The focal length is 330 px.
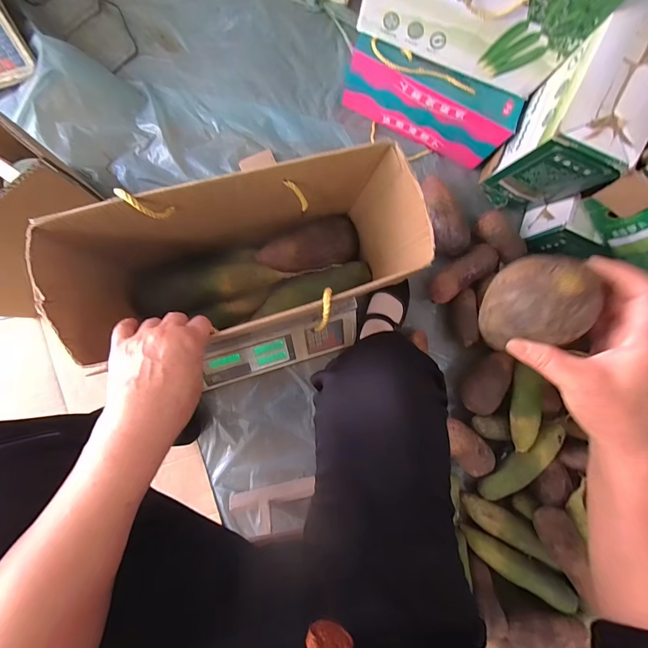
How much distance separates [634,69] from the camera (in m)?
0.490

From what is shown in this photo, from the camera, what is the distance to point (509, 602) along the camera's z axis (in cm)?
63.4

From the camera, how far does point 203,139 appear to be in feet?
2.225

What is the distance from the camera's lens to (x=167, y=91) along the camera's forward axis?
0.676m

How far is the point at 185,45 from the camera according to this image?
2.258ft

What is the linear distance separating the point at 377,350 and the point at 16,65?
33.83 inches

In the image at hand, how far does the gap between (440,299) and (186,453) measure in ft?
1.966

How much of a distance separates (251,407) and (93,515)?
0.456 metres

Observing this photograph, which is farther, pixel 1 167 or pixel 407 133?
pixel 407 133

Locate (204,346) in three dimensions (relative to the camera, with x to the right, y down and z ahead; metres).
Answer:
(-0.106, 0.020, 0.293)

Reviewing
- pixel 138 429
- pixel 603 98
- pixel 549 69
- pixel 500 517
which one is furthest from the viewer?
pixel 500 517

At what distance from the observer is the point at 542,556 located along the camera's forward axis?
2.096 feet

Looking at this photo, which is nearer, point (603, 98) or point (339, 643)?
point (339, 643)

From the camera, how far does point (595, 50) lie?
48.7cm

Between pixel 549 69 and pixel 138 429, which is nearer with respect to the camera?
pixel 138 429

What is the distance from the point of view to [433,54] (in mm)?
599

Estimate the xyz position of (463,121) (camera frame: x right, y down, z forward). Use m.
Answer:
(0.272, -0.394, 0.645)

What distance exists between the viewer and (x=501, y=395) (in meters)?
0.692

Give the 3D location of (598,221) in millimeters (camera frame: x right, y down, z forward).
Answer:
(515, -191, 620)

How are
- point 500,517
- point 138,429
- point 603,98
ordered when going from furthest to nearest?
point 500,517, point 603,98, point 138,429

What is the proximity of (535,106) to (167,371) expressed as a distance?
76.4cm

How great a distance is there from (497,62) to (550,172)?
8.46 inches

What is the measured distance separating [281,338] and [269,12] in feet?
2.306
